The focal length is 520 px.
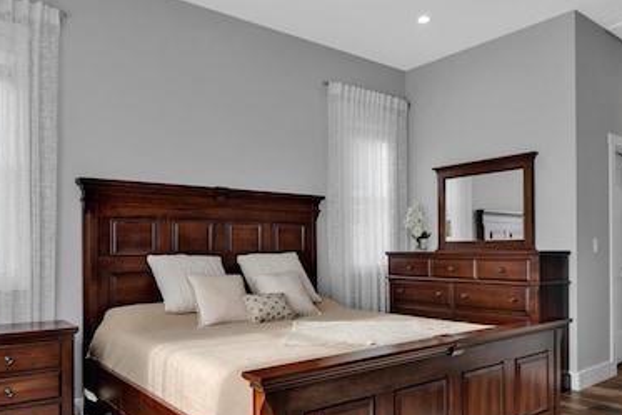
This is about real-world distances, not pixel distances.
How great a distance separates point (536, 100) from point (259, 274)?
286 centimetres

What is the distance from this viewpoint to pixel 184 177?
4064mm

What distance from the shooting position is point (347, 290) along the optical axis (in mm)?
4957

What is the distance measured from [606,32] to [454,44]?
1309 mm

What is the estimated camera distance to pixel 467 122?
5.25 m

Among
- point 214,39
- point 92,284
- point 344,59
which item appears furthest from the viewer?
point 344,59

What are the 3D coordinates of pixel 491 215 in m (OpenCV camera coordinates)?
(1.69, 0.09, 4.92)

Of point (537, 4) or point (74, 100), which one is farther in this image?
point (537, 4)

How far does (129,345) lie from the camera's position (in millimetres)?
2854

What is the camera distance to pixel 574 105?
4.41m

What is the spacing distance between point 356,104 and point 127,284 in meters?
2.89

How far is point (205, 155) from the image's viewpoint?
4204 mm

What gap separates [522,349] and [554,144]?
2.42 m

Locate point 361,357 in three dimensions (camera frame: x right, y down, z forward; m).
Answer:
(0.18, 0.56, 1.87)

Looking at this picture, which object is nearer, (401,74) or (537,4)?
(537,4)

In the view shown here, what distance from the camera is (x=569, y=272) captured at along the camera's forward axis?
433 centimetres

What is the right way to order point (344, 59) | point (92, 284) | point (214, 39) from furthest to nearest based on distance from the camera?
point (344, 59) → point (214, 39) → point (92, 284)

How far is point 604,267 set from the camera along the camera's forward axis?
4644mm

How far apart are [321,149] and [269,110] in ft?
2.13

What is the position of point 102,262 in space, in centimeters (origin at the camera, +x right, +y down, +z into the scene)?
(-145, 39, 353)

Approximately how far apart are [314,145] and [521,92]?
1.91m

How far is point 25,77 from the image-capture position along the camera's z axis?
11.0 feet

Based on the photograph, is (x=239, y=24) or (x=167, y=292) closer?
(x=167, y=292)
